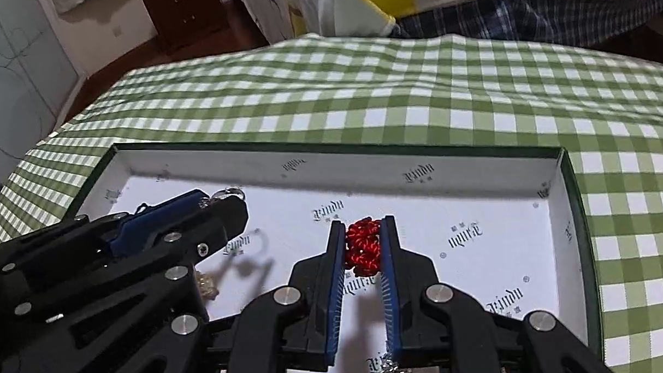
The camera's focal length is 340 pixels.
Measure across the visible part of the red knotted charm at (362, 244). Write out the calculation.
Physical size ≈ 2.3 cm
Edge pixels: (362, 218), (362, 277)
Size in the image = 277 - 218 = 59 px
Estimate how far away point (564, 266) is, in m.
0.129
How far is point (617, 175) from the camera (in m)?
0.164
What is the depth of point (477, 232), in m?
0.163
